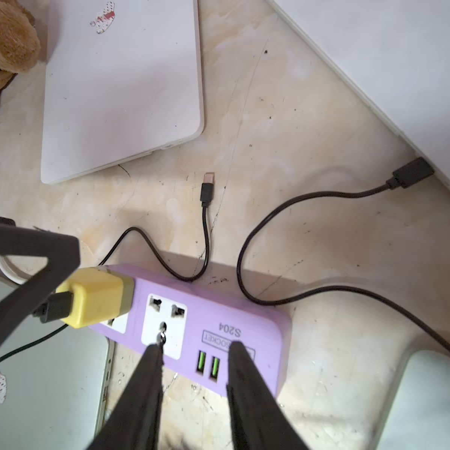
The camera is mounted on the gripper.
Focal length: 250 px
Question: In this wrist-cam shot, is the white laptop at (123, 78) on the left or the right side of the fingers?
Answer: left

Question: I'd like to know the vertical offset, gripper frame, from my fingers' line to the white laptop at (123, 78). A rough figure will do.
Answer: up 9 cm

Question: What's the depth to the white laptop at (123, 78)? A rough figure will do.
Answer: roughly 25 cm

